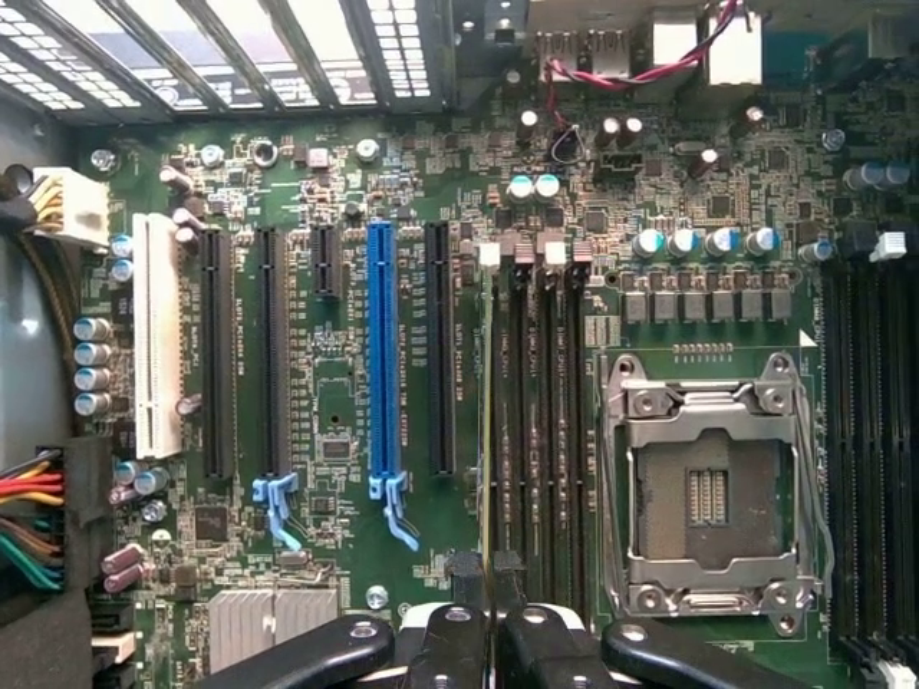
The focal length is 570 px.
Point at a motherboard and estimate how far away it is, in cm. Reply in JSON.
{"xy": [399, 348], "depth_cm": 21.1}
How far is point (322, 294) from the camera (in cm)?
20.3
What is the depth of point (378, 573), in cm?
21.0
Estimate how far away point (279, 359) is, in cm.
20.6
